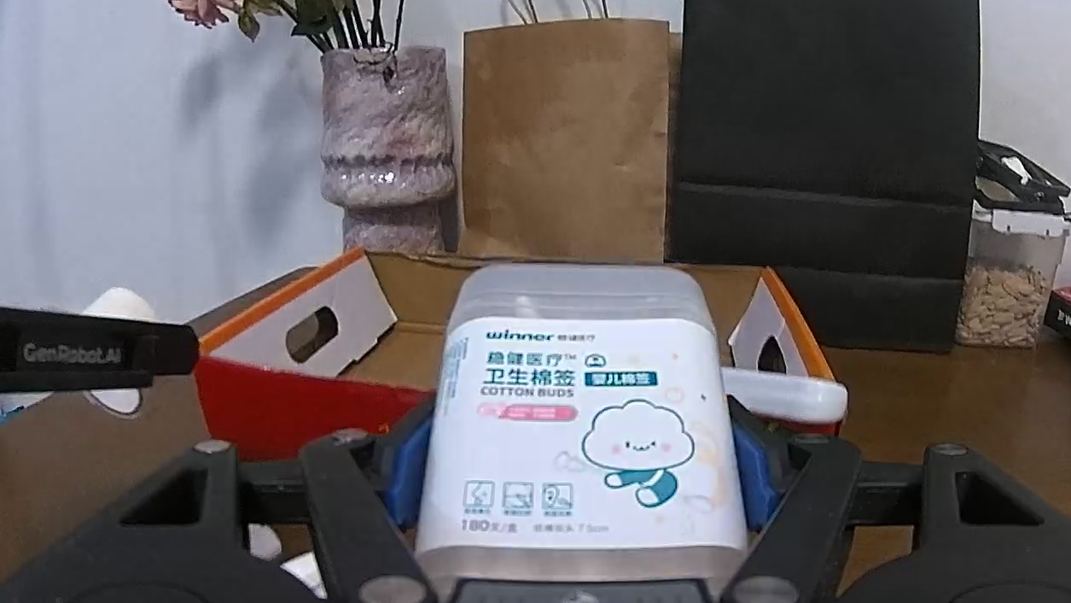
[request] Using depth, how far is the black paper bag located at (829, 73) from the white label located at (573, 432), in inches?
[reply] 17.5
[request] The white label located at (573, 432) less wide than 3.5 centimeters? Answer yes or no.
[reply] No.
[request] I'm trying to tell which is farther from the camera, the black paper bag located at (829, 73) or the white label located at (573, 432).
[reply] black paper bag
